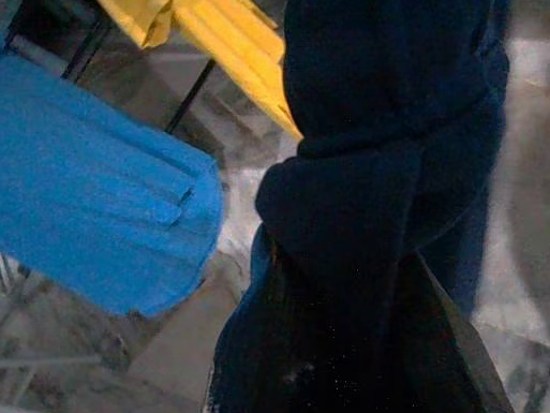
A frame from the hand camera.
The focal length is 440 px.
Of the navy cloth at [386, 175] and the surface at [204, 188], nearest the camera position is the navy cloth at [386, 175].
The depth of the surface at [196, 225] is 89.5 cm.
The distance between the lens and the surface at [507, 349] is 68.3 cm.
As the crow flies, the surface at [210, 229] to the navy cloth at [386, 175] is 86.6 cm.
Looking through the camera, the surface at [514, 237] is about 73.8 cm away.
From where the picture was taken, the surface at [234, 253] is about 104.6 cm away.
